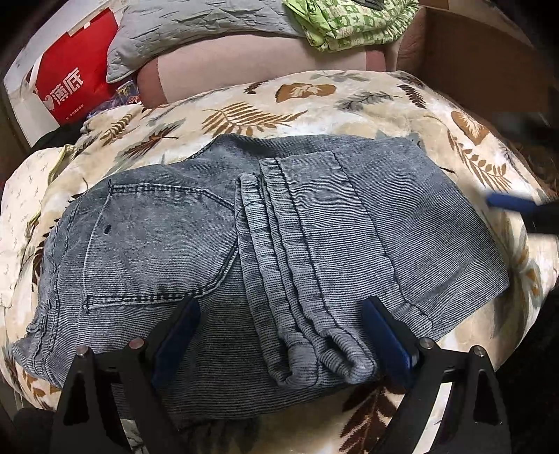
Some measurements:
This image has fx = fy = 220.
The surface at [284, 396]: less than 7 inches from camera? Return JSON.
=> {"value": true}
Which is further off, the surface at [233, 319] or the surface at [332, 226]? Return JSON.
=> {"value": "surface at [332, 226]"}
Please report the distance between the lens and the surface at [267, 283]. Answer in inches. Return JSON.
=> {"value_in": 4.5}
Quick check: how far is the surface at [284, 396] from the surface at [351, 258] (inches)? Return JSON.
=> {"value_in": 3.3}
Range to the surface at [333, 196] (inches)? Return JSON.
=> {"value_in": 5.6}
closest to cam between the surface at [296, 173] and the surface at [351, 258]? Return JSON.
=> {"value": "surface at [351, 258]"}
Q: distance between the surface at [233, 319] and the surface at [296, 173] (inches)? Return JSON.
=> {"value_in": 4.3}
